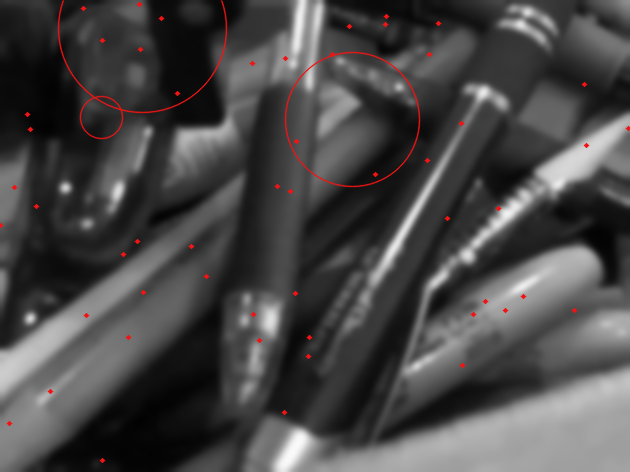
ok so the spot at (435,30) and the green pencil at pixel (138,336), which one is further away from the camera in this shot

spot at (435,30)

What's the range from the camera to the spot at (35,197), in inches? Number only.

6.4

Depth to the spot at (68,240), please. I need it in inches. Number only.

6.3

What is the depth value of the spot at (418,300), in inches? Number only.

6.3

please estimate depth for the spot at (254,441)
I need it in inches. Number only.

5.9

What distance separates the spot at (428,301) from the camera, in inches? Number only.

6.6

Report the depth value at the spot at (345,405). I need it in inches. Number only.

5.9

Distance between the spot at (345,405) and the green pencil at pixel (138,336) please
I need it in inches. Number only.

1.2

